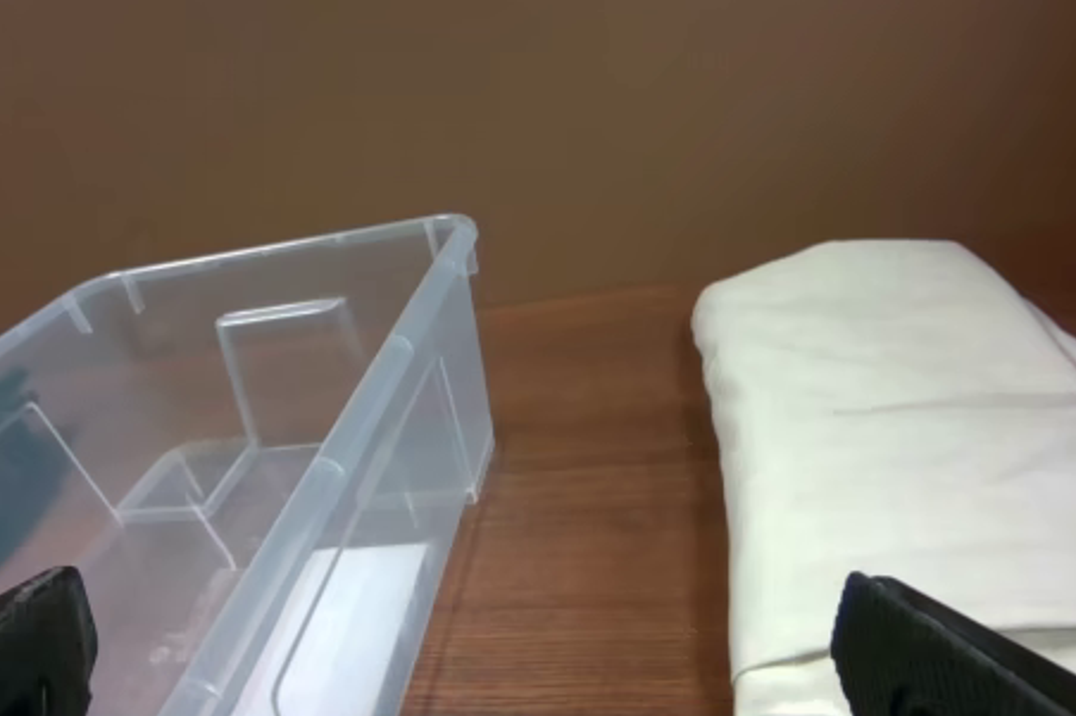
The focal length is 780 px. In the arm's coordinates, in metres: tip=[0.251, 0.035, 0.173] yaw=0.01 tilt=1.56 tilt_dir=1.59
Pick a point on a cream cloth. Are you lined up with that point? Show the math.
Cream cloth: at (943, 460)
Going straight down, the gripper lands: below the image
Error right in the image ≈ 0.153 m
Error up in the image ≈ 0.185 m
Image right, in the arm's axes = (cos(yaw), sin(yaw)) = (cos(0.01), sin(0.01)) = (1.000, 0.010)
Image up, in the arm's axes = (-sin(yaw), cos(yaw)) = (-0.010, 1.000)
Move = error right · image right + error up · image up = 0.153 · (1.000, 0.010) + 0.185 · (-0.010, 1.000) = (0.151, 0.187) m
Goal = tip + move = (0.251, 0.035) + (0.151, 0.187) = (0.402, 0.222) m
Length of the move = √(0.151² + 0.187²) = 0.240 m
Lined up (within 0.02 m)? 0.240 ≥ 0.02, so no
